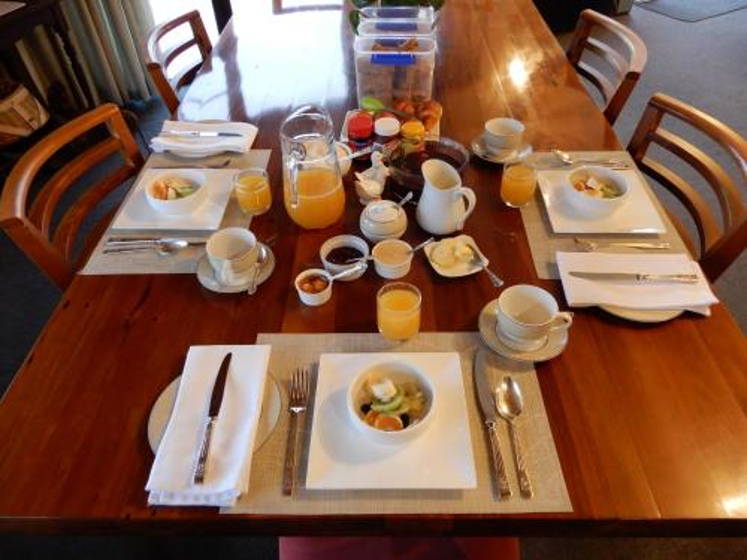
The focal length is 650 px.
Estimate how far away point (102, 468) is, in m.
0.90
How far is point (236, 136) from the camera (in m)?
1.50
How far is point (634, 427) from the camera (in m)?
0.92
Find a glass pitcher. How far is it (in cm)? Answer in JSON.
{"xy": [311, 169], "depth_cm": 124.8}
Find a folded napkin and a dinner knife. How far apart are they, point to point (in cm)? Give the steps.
Folded napkin: at (223, 435), depth ≈ 91.8 cm
Dinner knife: at (490, 420), depth ≈ 92.4 cm
Offset in the image plane ≈ 37.8 cm
Depth offset = 92.4 − 91.8 = 0.6 cm
Total distance = √(offset in the image plane² + depth offset²) = √(37.8² + 0.6²) = 37.8 cm
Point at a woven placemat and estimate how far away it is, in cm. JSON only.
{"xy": [407, 498], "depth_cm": 85.9}
